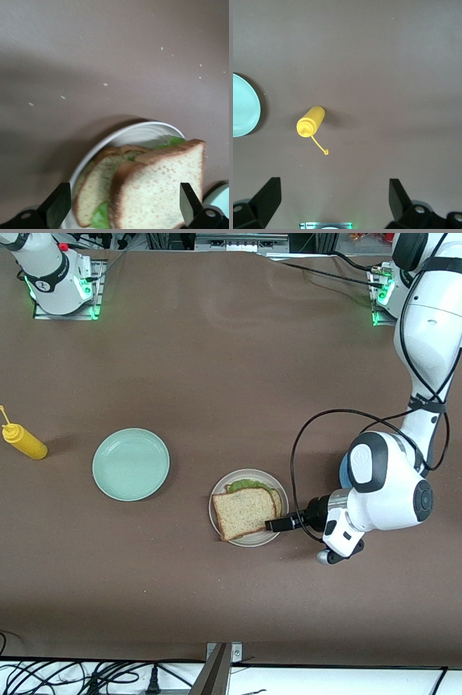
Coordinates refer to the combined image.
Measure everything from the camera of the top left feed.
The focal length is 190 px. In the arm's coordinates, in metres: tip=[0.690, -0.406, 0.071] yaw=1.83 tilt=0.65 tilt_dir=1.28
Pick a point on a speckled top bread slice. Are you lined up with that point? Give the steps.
Speckled top bread slice: at (162, 191)
Where the gripper would land if it went straight down: (97, 151)
Error right in the picture ~ 0.050 m
Error up in the picture ~ -0.040 m
Picture right, in the arm's axes = (cos(yaw), sin(yaw)) = (cos(1.83), sin(1.83)) = (-0.256, 0.967)
Picture up, in the arm's axes = (-sin(yaw), cos(yaw)) = (-0.967, -0.256)
Move = error right * picture right + error up * picture up = 0.050 * (-0.256, 0.967) + (-0.040) * (-0.967, -0.256) = (0.026, 0.059) m
New position = tip + move = (0.690, -0.406) + (0.026, 0.059) = (0.716, -0.347) m
Distance to move = sqrt(0.026**2 + 0.059**2) = 0.064 m
Lined up (within 0.02 m)? 0.064 >= 0.02, so no
